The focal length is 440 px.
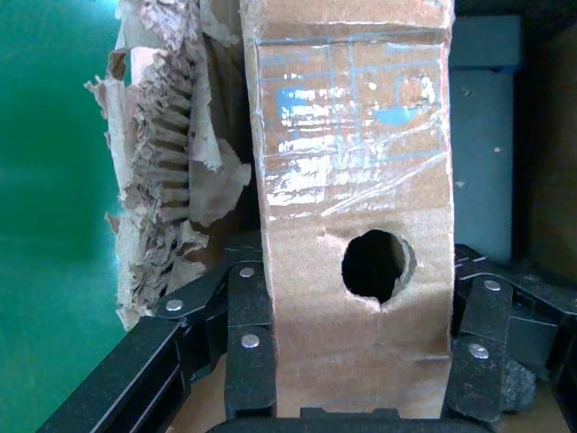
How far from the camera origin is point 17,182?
0.358 metres

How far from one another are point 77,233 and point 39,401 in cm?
16.5

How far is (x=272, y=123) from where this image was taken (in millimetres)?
111

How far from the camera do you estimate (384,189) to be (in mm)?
116

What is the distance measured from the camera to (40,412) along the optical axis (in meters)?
0.400

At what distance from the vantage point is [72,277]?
0.371m

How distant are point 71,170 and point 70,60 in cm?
8.4

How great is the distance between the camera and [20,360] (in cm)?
39.1

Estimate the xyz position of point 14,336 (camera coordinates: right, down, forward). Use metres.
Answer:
(-0.240, 0.105, 0.386)

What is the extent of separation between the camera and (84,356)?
0.384 meters

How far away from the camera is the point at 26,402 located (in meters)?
0.399

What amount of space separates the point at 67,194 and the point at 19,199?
4.2cm

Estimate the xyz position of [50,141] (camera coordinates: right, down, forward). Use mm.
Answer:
(-188, -60, 349)

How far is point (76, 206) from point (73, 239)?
28 mm
